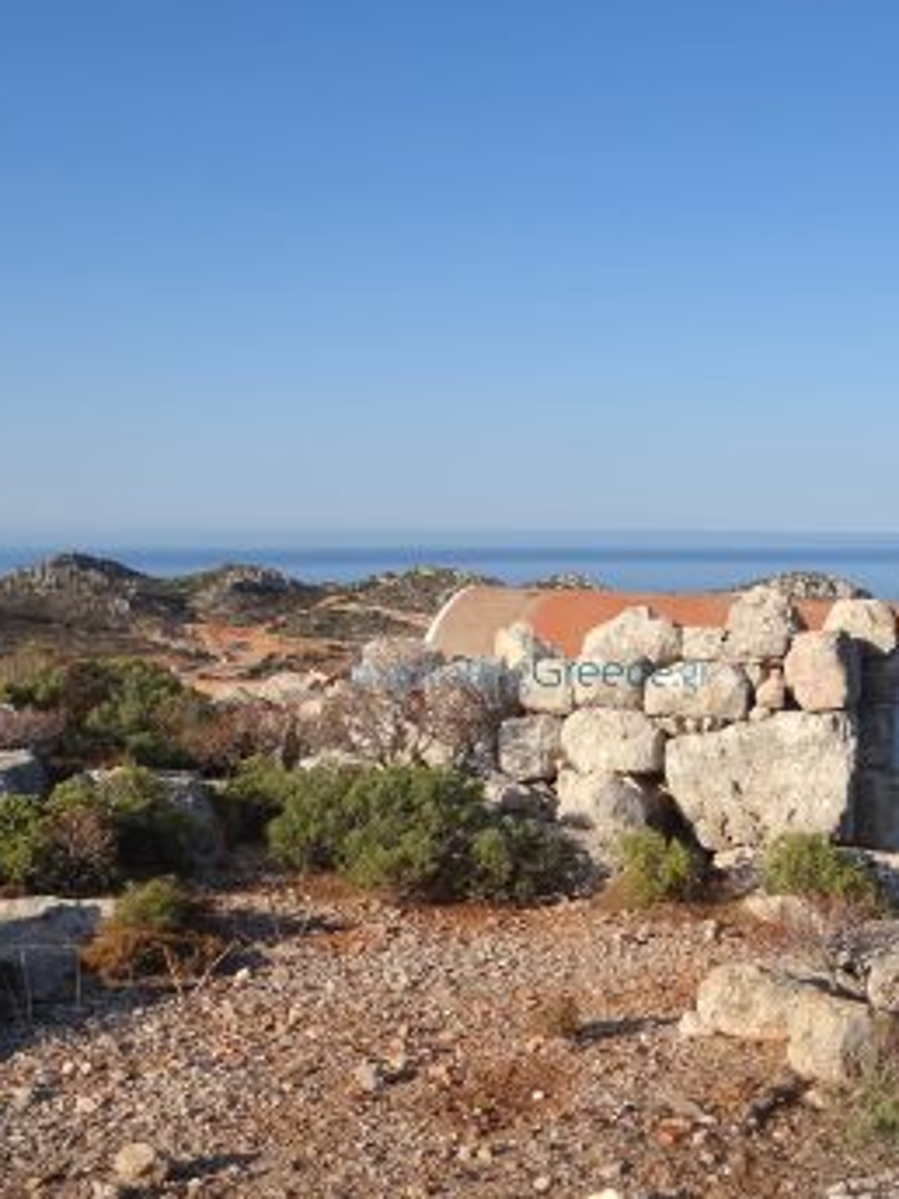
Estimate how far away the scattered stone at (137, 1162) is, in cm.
628.9
